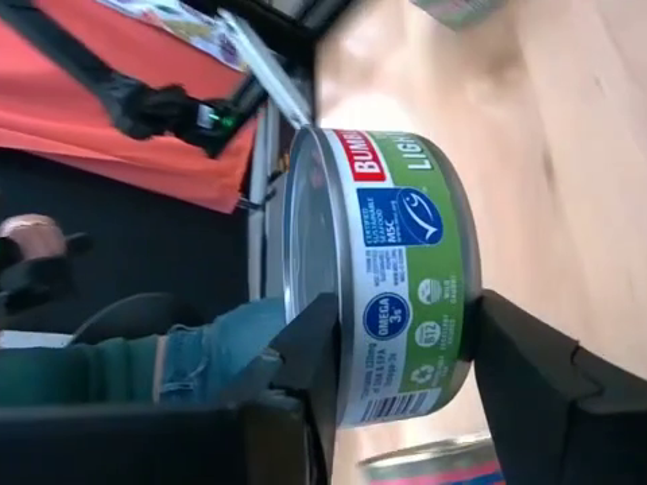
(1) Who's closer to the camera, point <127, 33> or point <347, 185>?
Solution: point <347, 185>
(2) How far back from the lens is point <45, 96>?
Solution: 1.863 m
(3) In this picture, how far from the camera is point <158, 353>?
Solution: 0.745 m
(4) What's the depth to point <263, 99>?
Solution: 0.605 m
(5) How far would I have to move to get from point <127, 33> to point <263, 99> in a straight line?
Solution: 1.991 m
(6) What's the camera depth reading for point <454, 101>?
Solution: 0.324 m
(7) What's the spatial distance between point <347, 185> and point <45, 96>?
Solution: 2.175 m
